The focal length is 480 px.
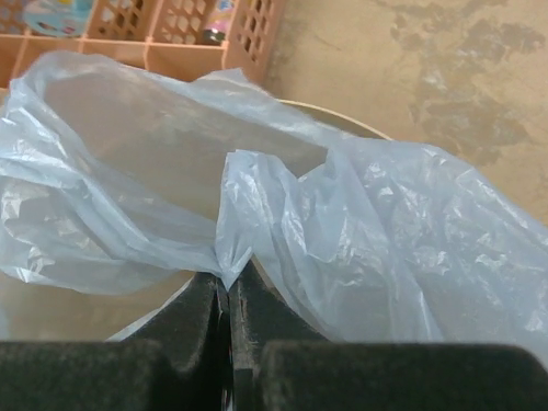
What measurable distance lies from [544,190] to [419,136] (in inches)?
4.14

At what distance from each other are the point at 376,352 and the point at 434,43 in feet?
1.514

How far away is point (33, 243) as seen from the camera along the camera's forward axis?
0.155m

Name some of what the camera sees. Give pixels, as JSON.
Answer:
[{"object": "bag", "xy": [373, 235]}]

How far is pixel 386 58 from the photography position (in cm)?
45.5

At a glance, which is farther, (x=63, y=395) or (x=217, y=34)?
(x=217, y=34)

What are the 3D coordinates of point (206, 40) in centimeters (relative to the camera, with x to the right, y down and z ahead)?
(-6.8, -16.4, 46.9)

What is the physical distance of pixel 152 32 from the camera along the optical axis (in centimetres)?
43.2

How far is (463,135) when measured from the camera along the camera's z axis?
41.9 cm

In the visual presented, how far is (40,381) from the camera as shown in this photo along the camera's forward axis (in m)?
0.031

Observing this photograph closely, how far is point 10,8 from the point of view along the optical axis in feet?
1.753

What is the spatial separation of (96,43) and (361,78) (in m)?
0.259

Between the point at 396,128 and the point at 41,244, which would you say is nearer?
the point at 41,244

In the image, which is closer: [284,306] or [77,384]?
[77,384]

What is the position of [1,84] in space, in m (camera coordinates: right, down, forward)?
(-0.320, -0.142, 0.532)

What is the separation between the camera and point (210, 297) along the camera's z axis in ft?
0.328

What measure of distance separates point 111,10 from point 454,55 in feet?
1.119

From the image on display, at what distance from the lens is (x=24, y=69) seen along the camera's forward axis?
489mm
